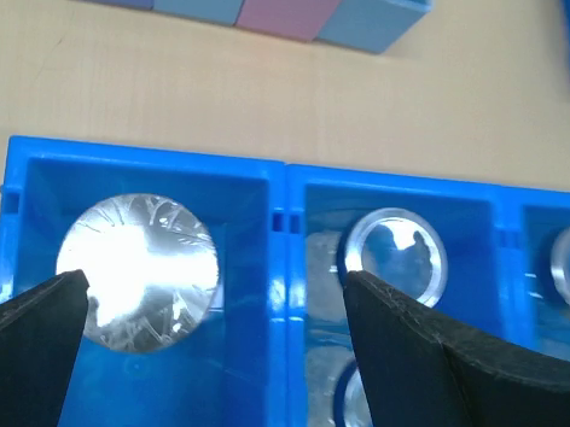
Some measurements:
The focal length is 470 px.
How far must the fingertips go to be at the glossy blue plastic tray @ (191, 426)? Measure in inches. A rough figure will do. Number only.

9

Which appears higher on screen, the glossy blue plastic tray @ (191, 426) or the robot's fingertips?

the robot's fingertips

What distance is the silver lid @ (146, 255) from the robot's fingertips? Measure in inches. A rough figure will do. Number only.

2

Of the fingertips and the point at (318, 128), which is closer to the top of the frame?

the point at (318, 128)

